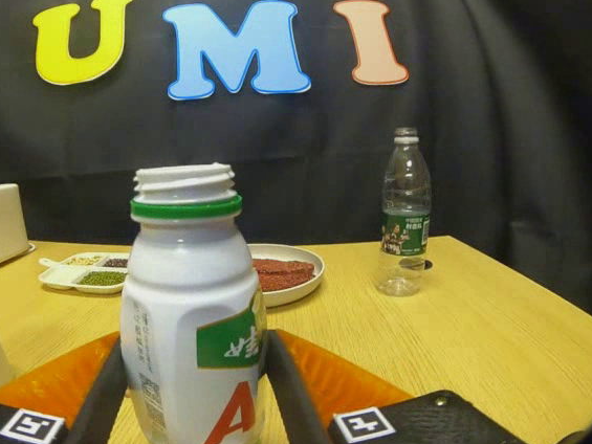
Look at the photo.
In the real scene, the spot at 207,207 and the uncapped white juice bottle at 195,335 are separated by 4.7 centimetres, point to point.
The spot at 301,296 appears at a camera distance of 40.6 centimetres.
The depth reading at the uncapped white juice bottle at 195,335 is 10.1 centimetres.
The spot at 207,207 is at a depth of 10.2 centimetres.
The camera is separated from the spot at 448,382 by 22.7 centimetres.
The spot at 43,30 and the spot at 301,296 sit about 106.9 centimetres from each other.
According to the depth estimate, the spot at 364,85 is 79.8 centimetres from the camera.
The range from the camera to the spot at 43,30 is 65.3 centimetres.
